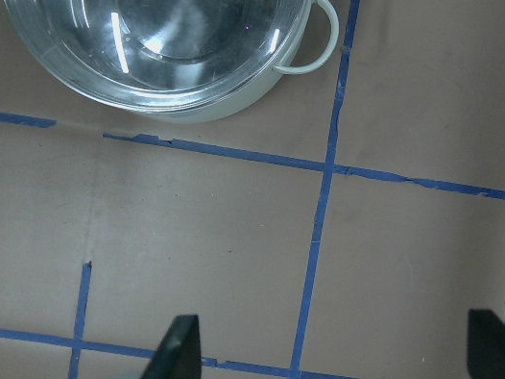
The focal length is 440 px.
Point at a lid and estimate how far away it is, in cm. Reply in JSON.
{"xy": [152, 20], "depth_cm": 40.0}
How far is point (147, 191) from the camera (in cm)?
49.0
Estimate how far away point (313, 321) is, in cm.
50.4
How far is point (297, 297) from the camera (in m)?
0.502
